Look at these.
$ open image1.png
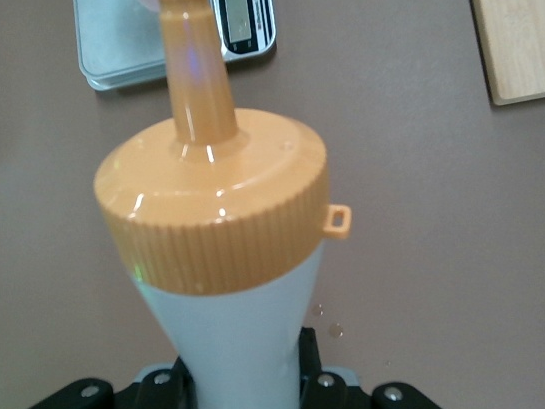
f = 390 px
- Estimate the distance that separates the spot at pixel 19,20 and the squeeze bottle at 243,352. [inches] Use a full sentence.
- A straight line from the spot at pixel 19,20 to the squeeze bottle at 243,352 would be 20.6 inches long.
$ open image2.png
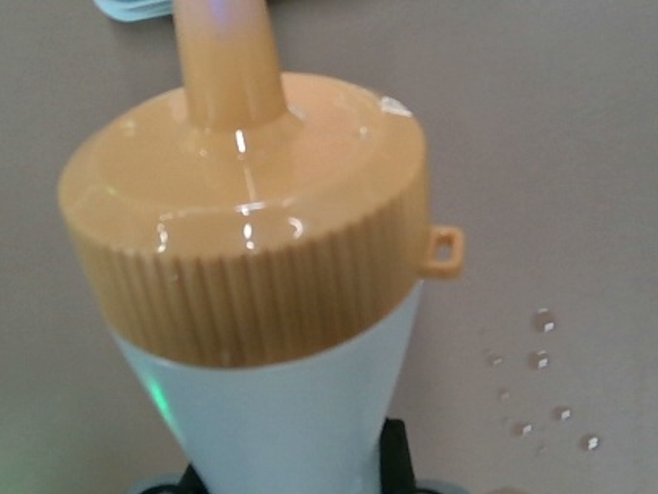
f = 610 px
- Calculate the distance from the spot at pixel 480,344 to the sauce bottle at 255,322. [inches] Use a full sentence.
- The 3D distance between the spot at pixel 480,344 and the sauce bottle at 255,322 comes to 10.9 inches.
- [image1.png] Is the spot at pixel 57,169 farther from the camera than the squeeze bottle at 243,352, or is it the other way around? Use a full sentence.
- When the spot at pixel 57,169 and the squeeze bottle at 243,352 are compared by camera distance, the farther is the spot at pixel 57,169.
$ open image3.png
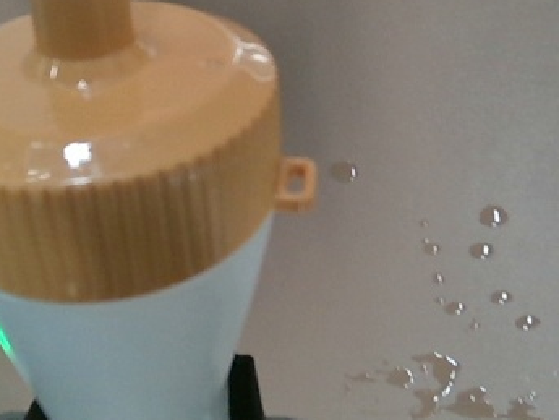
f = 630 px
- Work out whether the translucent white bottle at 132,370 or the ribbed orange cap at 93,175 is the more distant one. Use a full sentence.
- Between the translucent white bottle at 132,370 and the ribbed orange cap at 93,175, the object deeper in the scene is the translucent white bottle.
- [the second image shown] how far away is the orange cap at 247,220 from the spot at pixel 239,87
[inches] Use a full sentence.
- Measured in 3D, the distance from the spot at pixel 239,87 to the orange cap at 247,220 is 0.8 inches.
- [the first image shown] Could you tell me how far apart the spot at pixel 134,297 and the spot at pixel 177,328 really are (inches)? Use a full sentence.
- The spot at pixel 134,297 and the spot at pixel 177,328 sit about 13.2 inches from each other.
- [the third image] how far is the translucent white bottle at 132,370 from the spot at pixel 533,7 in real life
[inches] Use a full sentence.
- Taking depth into account, the spot at pixel 533,7 and the translucent white bottle at 132,370 are 8.6 inches apart.
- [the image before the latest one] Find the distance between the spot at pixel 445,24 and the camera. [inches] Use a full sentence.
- Judging by eye, the spot at pixel 445,24 is 11.5 inches from the camera.
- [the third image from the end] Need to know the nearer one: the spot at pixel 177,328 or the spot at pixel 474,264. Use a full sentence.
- Measured from the camera, the closer of the spot at pixel 177,328 and the spot at pixel 474,264 is the spot at pixel 177,328.
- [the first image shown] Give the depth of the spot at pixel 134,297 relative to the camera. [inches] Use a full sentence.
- In camera coordinates, the spot at pixel 134,297 has a depth of 15.8 inches.
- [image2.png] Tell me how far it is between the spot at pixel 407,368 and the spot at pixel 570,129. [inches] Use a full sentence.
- The direct distance between the spot at pixel 407,368 and the spot at pixel 570,129 works out to 6.2 inches.
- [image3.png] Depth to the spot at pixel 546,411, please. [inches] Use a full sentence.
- The z-distance from the camera to the spot at pixel 546,411 is 16.3 inches.
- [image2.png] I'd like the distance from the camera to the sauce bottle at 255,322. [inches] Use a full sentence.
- The camera depth at the sauce bottle at 255,322 is 3.3 inches.
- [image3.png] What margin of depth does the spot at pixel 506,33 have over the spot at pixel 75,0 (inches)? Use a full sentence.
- The spot at pixel 506,33 is farther from the camera than the spot at pixel 75,0 by 6.7 inches.
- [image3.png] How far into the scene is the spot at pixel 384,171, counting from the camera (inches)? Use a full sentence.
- The spot at pixel 384,171 sits 12.1 inches from the camera.
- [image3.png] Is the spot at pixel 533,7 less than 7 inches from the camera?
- No.
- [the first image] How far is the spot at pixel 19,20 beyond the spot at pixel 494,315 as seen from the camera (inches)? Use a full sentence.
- The distance from the camera to the spot at pixel 19,20 minus the distance to the spot at pixel 494,315 comes out to 5.2 inches.
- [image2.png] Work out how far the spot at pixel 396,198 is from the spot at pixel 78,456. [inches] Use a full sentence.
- distance from the spot at pixel 396,198 to the spot at pixel 78,456 is roughly 16.2 inches
